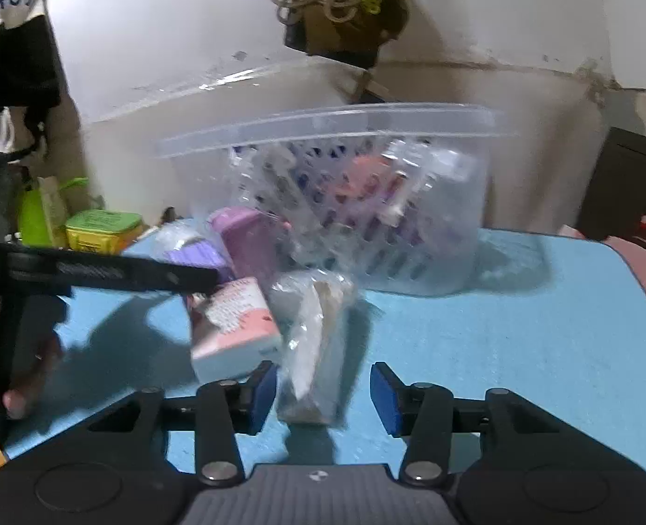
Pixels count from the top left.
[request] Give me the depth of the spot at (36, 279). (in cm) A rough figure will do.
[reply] 13 centimetres
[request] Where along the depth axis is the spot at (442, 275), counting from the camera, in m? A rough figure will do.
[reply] 0.23 metres
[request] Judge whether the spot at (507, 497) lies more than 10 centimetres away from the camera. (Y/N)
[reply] N
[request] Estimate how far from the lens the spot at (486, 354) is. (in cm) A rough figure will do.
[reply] 17 centimetres
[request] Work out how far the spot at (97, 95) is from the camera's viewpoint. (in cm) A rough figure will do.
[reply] 88 centimetres
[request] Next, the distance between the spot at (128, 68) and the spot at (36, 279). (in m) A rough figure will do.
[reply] 1.07 metres
